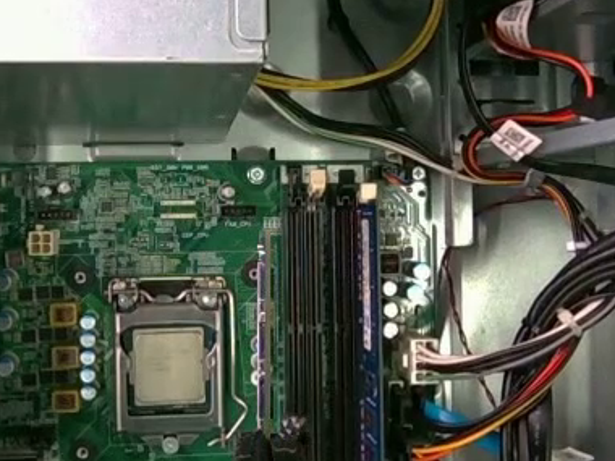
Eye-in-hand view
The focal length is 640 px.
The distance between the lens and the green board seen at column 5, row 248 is 26.1 cm.
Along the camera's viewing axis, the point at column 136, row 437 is 27.2 cm out.
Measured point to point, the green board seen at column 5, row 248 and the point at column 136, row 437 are 9.9 cm apart.
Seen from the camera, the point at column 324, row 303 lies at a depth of 28.4 cm.
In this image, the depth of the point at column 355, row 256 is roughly 28.1 cm.
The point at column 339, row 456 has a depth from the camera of 28.6 cm.
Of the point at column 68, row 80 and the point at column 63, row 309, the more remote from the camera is the point at column 63, row 309.
